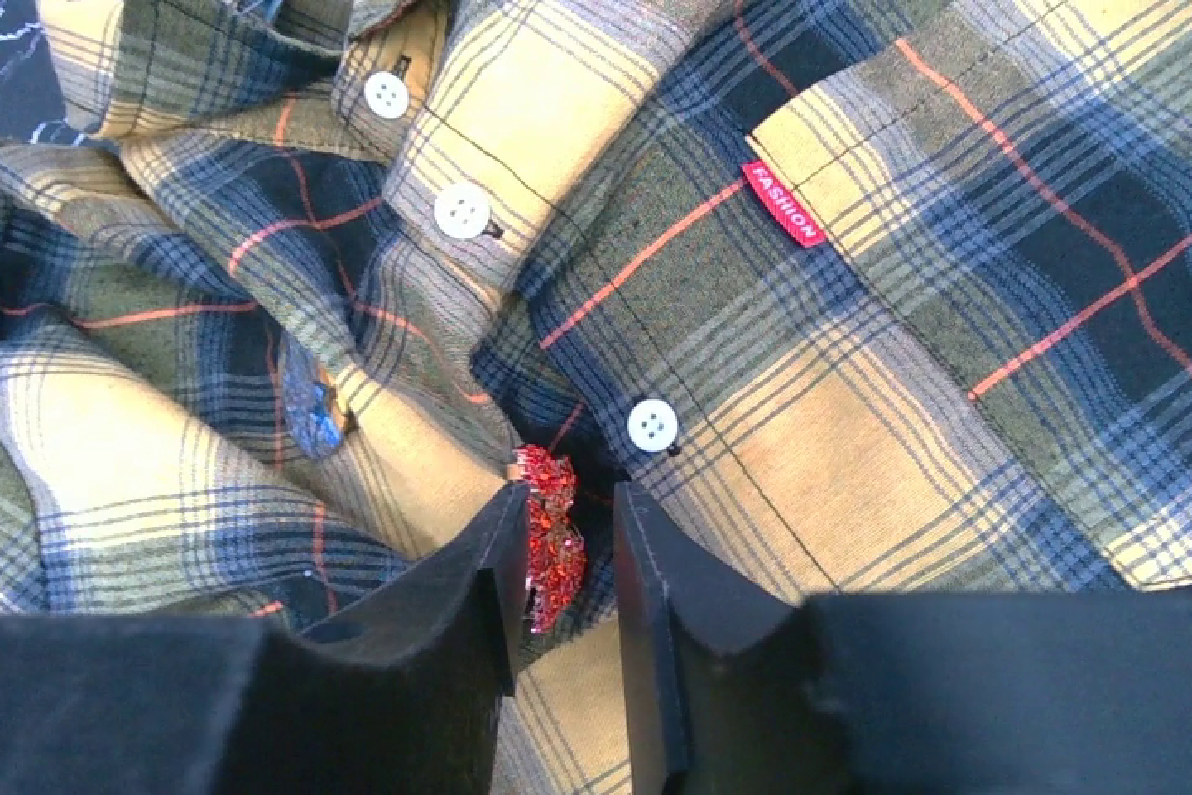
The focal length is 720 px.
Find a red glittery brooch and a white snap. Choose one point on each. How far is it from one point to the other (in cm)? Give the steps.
Red glittery brooch: pixel (547, 534), depth ≈ 17.6 cm
White snap: pixel (651, 424), depth ≈ 16.7 cm
Offset across the image ≈ 3.7 cm
Depth offset = 17.6 − 16.7 = 0.9 cm
Straight-line distance = √(offset across the image² + depth offset²) = √(3.7² + 0.9²) = 3.8 cm
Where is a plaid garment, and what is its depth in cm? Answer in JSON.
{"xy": [903, 381], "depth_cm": 15.1}
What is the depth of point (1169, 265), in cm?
15.0
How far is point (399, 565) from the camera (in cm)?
9.8
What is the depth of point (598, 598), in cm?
18.9
